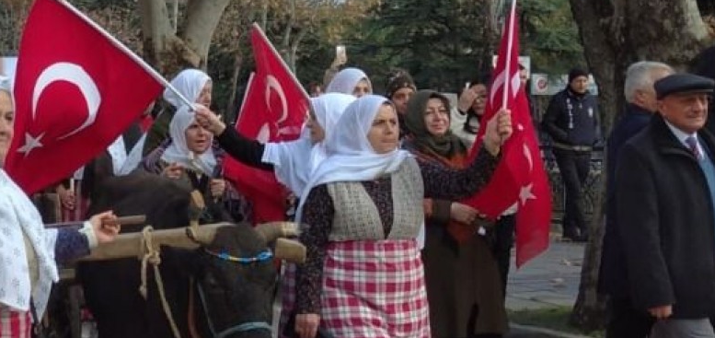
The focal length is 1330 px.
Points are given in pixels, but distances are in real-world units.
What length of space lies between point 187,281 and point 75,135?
79 centimetres

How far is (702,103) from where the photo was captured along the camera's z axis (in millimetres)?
6144

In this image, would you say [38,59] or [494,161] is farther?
[494,161]

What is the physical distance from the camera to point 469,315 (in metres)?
7.15

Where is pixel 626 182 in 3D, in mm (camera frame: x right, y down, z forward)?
(1185, 58, 6181)

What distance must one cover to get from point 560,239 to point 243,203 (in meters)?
9.33

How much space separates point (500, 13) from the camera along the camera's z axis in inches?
1233

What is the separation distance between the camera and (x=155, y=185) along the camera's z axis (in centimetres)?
670

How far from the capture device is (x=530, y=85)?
26.9m

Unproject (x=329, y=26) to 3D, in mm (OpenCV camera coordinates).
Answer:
(-844, -4312, 40363)

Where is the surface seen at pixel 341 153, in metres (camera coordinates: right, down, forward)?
(-0.07, -0.07, 5.97)

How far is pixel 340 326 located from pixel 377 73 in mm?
31593

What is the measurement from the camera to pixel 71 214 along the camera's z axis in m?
8.50

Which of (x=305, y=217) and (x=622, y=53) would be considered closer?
(x=305, y=217)

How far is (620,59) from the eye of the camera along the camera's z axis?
872 centimetres

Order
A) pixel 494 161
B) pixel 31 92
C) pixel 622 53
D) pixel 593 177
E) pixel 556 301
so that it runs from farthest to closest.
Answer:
pixel 593 177 → pixel 556 301 → pixel 622 53 → pixel 494 161 → pixel 31 92

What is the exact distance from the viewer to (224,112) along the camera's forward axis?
40737 millimetres

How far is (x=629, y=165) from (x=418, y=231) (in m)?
0.99

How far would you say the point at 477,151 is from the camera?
6.66m

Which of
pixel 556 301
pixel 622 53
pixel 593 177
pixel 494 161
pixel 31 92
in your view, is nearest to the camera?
pixel 31 92

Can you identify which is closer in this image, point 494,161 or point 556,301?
point 494,161

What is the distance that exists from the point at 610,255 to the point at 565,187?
8.95 m

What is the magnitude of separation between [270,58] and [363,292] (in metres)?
2.72
